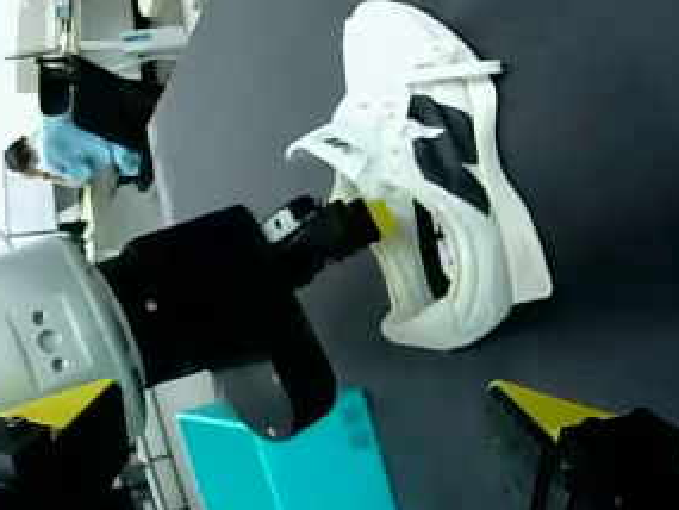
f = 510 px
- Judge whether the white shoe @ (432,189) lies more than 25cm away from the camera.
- yes
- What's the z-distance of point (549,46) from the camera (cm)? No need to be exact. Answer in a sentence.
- I'd say 31cm.
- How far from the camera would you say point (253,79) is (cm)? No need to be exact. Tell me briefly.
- Roughly 67cm from the viewpoint.
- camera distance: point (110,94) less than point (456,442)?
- no
